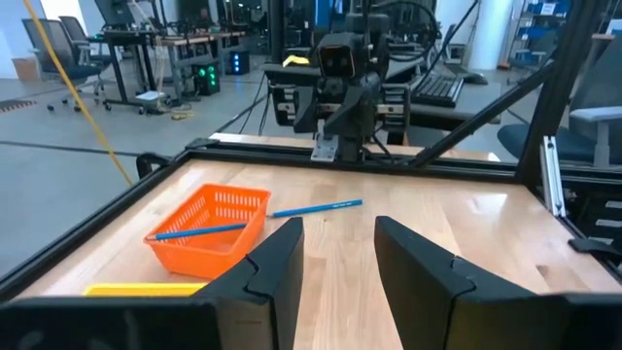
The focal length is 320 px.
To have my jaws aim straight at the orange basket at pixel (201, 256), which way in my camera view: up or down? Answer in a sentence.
Seen from the hand camera, aiming at the orange basket calls for a shift down.
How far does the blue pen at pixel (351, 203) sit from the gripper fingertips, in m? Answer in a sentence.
The distance from the fingertips to the blue pen at pixel (351, 203) is 0.448 m.
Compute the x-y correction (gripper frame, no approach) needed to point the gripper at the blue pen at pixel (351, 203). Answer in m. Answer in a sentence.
The sideways and vertical offset from the gripper's axis to the blue pen at pixel (351, 203) is 0.055 m right and 0.176 m down.
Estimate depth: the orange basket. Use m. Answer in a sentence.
From the lens, the orange basket is about 0.363 m away.
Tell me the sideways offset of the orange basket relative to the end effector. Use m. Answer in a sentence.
Laterally, the orange basket lies away from the gripper tips by 0.140 m left.
